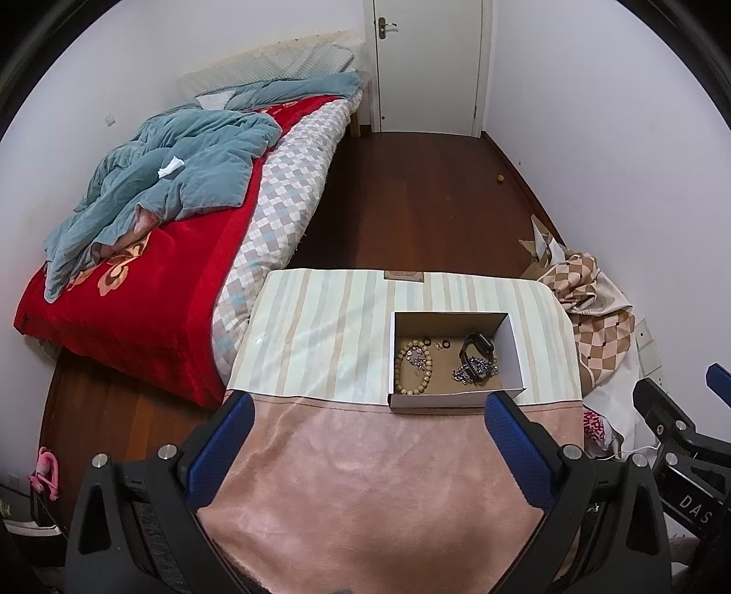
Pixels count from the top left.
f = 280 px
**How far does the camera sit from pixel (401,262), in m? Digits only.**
1.139

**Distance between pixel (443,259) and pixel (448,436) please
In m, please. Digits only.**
0.907

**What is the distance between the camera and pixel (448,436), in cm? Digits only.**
34.9

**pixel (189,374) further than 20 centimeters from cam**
Yes.

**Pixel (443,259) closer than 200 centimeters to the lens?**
Yes.

